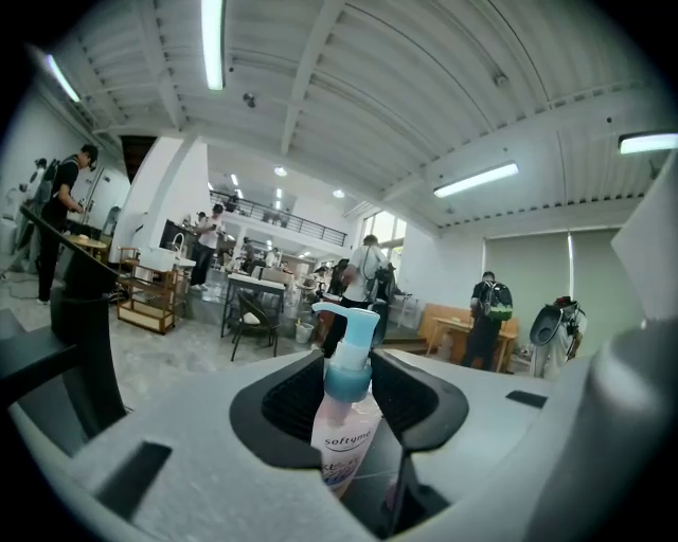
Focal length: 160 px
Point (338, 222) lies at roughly 5.5 m from the camera.
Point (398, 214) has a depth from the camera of 3.2 m.
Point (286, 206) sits 5.2 m from the camera.
